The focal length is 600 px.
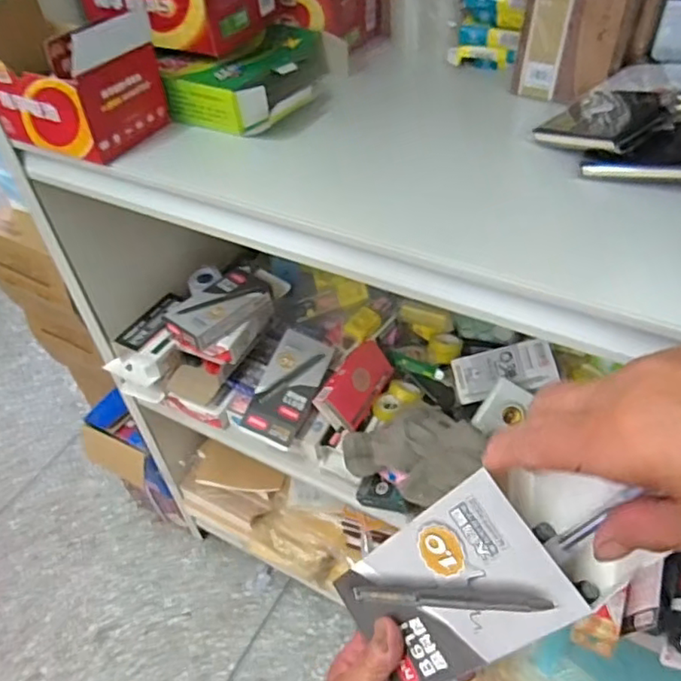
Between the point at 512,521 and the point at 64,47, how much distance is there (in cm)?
59.3

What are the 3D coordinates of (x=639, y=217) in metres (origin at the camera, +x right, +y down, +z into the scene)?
(0.282, -0.116, 0.574)

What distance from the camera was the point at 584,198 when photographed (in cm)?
61.4

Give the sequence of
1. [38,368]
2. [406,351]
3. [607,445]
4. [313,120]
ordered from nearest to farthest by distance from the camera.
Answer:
1. [607,445]
2. [313,120]
3. [406,351]
4. [38,368]

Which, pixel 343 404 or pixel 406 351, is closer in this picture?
pixel 343 404

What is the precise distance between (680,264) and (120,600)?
1.36 m

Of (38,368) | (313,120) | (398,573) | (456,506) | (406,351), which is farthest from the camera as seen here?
(38,368)

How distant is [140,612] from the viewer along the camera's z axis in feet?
4.45

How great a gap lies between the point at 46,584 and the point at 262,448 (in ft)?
2.92

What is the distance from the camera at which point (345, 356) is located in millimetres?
969

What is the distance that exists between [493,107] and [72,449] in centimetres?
147.6

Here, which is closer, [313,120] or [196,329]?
[313,120]

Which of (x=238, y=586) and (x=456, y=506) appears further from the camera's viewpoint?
(x=238, y=586)

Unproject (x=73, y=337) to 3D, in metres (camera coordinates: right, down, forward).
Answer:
(-0.633, -0.006, 1.407)

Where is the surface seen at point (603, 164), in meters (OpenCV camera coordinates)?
(0.244, -0.163, 0.569)

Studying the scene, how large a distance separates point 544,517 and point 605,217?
386 millimetres

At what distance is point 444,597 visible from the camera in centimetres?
32.8

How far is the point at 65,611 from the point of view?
4.493ft

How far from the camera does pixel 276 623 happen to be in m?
1.31

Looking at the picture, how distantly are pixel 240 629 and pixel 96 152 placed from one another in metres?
1.08

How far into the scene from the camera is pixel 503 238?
644 millimetres

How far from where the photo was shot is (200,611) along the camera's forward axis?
1.34 metres

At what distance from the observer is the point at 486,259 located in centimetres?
64.2
